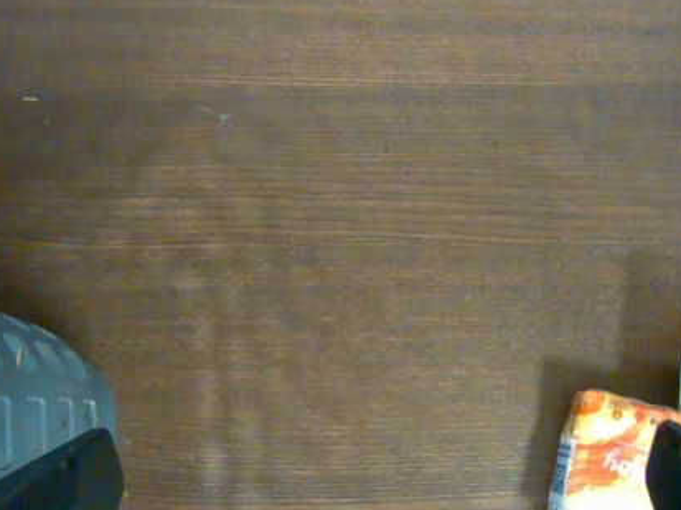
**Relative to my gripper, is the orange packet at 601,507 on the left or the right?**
right

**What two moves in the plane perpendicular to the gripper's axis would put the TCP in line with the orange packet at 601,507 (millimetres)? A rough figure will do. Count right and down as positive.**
106, 149

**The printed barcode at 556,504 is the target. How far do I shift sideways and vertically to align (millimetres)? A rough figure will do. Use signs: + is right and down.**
88, 159

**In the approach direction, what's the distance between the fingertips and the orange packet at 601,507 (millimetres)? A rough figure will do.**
113

